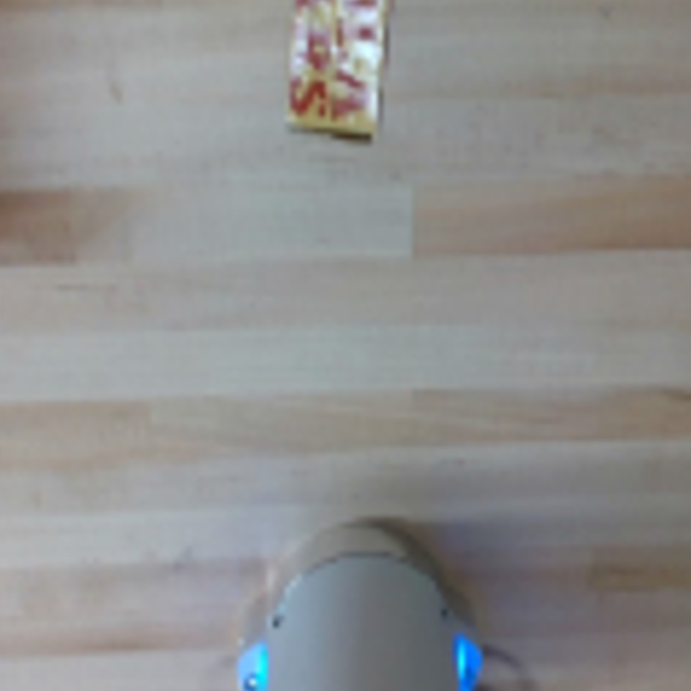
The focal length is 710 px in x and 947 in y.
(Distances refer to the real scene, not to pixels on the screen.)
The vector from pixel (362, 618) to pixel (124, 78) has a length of 27 cm.
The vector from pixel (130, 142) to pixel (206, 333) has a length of 9 cm.
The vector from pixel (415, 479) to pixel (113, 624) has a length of 23 cm.
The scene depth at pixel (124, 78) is 36 cm.
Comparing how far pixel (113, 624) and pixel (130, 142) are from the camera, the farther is pixel (113, 624).
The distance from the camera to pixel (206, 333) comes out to 42 cm.
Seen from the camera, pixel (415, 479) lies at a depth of 48 cm.
